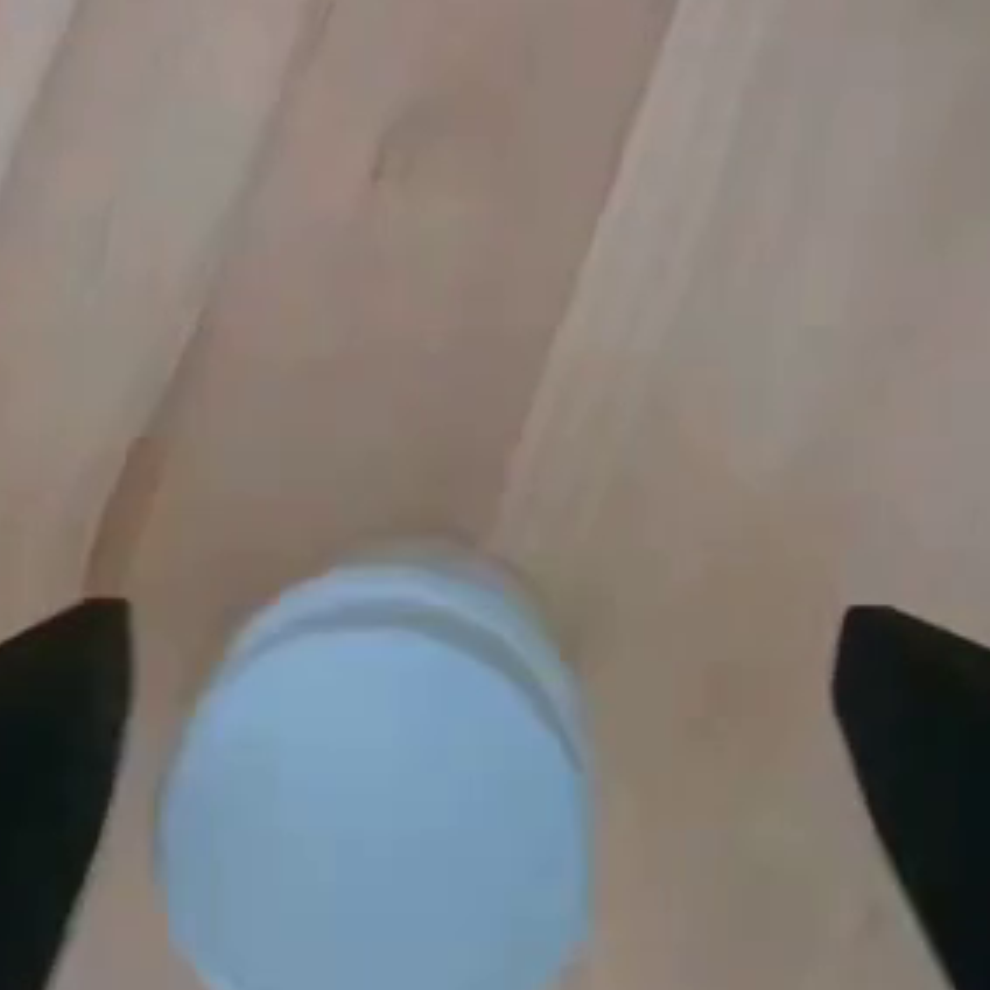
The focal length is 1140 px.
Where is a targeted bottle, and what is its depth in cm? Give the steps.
Position in the image: (379, 813)
Edge pixels: (159, 809), (592, 809)
Size in the image = 592 − 159 = 433 px
Real size ≈ 3.4 cm
Distance from the camera = focal length × real size ÷ size in the image = 1140 × 3.4 ÷ 433 = 9.0 cm
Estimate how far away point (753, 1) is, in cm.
15.4
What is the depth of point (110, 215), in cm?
16.2
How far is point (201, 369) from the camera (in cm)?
16.1
